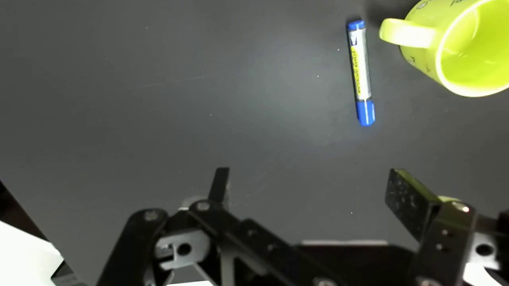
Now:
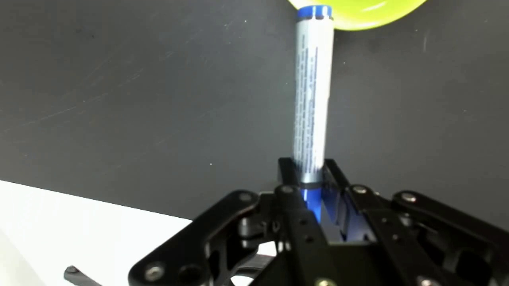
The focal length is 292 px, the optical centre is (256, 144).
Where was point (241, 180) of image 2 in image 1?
[380, 219]
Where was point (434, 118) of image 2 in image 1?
out of view
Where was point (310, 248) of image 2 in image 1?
on the gripper
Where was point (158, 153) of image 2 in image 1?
[309, 218]
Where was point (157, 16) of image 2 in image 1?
[309, 123]
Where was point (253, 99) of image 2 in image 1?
[383, 155]
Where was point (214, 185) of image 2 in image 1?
[357, 230]
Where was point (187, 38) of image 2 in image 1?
[331, 130]
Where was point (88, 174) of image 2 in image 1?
hidden
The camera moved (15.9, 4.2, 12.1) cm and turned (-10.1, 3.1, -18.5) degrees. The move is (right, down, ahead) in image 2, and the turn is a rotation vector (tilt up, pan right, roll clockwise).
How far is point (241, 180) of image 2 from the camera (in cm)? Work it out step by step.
Same point in image 1: (380, 219)
Lens distortion: small
With the camera's turn undone = (380, 219) rotated by (10.1, -3.1, 18.5) degrees = (337, 197)
Disparity in x = 337 - 241 = 96 px
Pixels from centre = 337 - 256 = 81 px
Depth = (focal length × move right - pixels from centre × move ahead) / disparity = (292 × 15.9 - 81 × 12.1) / 96 = (4642.8 - 980.1) / 96 = 3662.7 / 96 = 38.2 cm
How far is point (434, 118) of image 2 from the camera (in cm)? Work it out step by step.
Same point in image 1: out of view, so can't triangulate
Estimated depth ≈ 27.8 cm
